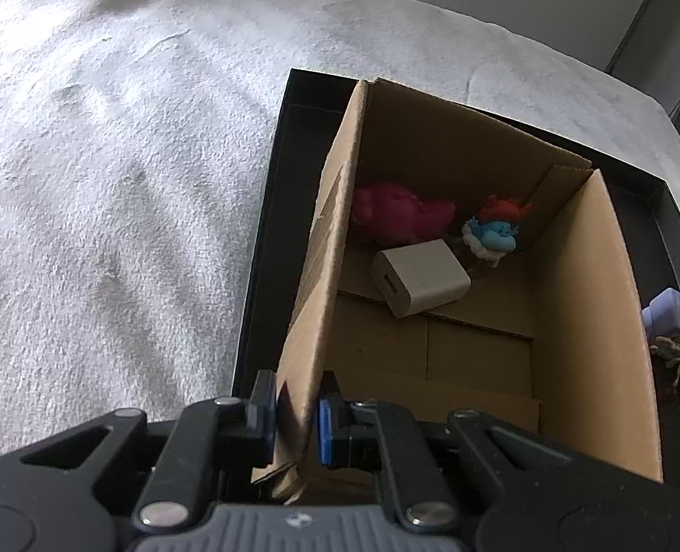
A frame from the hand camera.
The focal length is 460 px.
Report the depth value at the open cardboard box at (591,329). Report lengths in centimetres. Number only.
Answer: 22.6
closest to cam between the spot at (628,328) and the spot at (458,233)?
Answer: spot at (628,328)
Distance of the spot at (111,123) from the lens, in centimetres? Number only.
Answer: 32.5
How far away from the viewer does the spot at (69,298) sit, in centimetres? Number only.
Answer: 23.5
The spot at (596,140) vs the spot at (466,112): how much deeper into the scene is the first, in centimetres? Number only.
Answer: 26.4
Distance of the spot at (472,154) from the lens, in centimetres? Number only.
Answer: 25.7
